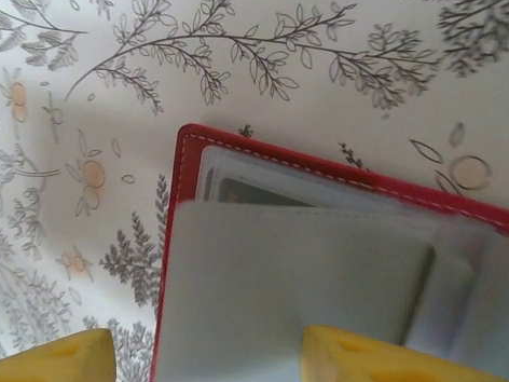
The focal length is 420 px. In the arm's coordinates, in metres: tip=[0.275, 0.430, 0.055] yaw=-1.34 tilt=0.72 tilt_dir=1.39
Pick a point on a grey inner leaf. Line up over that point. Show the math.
Grey inner leaf: pixel (286, 284)
Going straight down, the gripper lands at: (232, 328)
Gap right in the image ~ 0.011 m
Gap up in the image ~ 0.012 m
Image right, in the arm's axes = (cos(yaw), sin(yaw)) = (cos(-1.34), sin(-1.34)) = (0.229, -0.973)
Image up, in the arm's axes = (-sin(yaw), cos(yaw)) = (0.973, 0.229)
Move = gap right * image right + gap up * image up = 0.011 * (0.229, -0.973) + 0.012 * (0.973, 0.229) = (0.014, -0.008) m
Target = tip + move = (0.275, 0.430) + (0.014, -0.008) = (0.289, 0.422) m
Distance to move = sqrt(0.014**2 + (-0.008)**2) = 0.016 m
Lined up already (within 0.02 m)? 0.016 < 0.02, so yes
